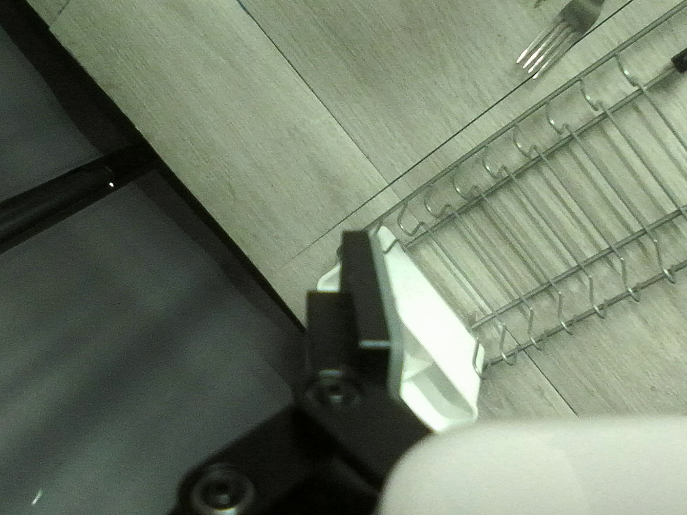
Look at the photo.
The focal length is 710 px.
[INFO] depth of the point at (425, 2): 53.3 centimeters
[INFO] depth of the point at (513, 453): 7.8 centimeters
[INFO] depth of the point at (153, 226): 69.7 centimeters
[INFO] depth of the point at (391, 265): 56.5 centimeters
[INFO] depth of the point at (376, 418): 10.1 centimeters
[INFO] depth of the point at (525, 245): 58.3 centimeters
